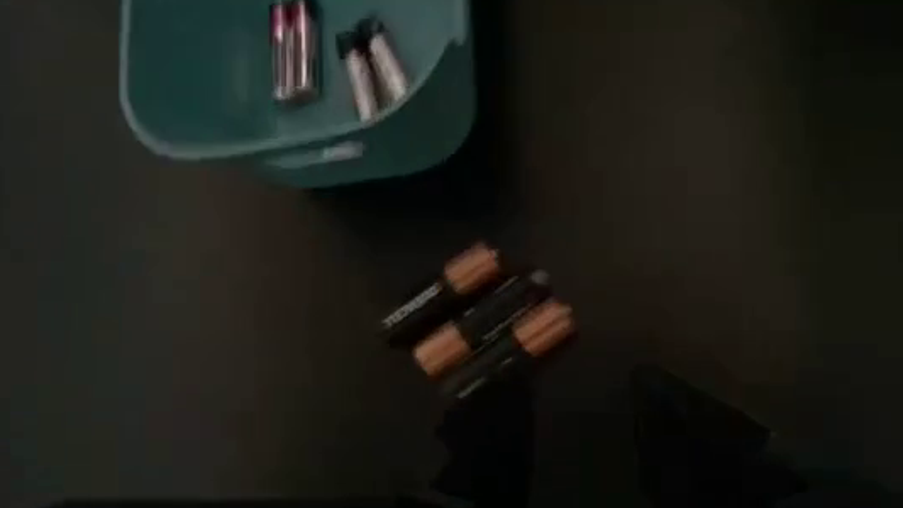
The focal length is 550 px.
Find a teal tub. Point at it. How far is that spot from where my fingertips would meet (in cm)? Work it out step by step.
Where the fingertips would meet: at (579, 383), depth ~ 11.0 cm
Teal tub: at (204, 112), depth ~ 19.2 cm
Ahead = object depth - fingertip depth = 19.2 - 11.0 = 8.2 cm
Right of the fingertips ~ -12.4 cm
Down from the fingertips ~ -8.1 cm
Distance = sqrt(ahead**2 + right**2 + down**2) = sqrt(8.2**2 + (-12.4)**2 + (-8.1)**2) = 16.9 cm
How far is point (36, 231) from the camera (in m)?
0.248
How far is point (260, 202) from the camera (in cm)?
22.5
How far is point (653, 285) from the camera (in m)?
0.186
